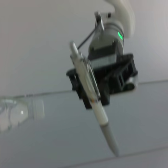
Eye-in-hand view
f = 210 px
- Camera-to-bottle seen at (2, 115) range?
A. 0.329 m
B. 0.186 m
- A. 0.329 m
- How far into the scene is the point at (109, 8), counting from the camera?
A. 0.822 m
B. 0.286 m
C. 0.407 m
D. 0.579 m
- A. 0.822 m
- If you measured straight from the point at (161, 151) to the bottle seen at (2, 115) with a ruler, what would you get?
A. 0.333 m
B. 0.494 m
- B. 0.494 m
- Report the point-to-point distance between the point at (152, 68) and the point at (146, 44).
A. 0.071 m
B. 0.123 m
C. 0.041 m
- B. 0.123 m
